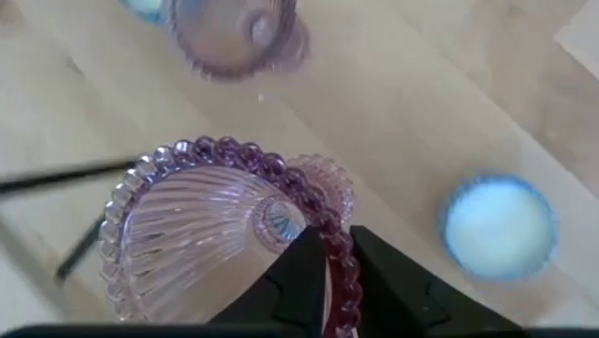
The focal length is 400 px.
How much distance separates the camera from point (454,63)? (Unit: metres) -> About 0.253m.
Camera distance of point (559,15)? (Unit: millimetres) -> About 236mm.
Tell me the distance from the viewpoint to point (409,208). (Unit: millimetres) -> About 270mm.
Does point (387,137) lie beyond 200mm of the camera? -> Yes.
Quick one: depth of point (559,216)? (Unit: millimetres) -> About 247mm.
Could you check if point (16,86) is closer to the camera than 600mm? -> Yes.
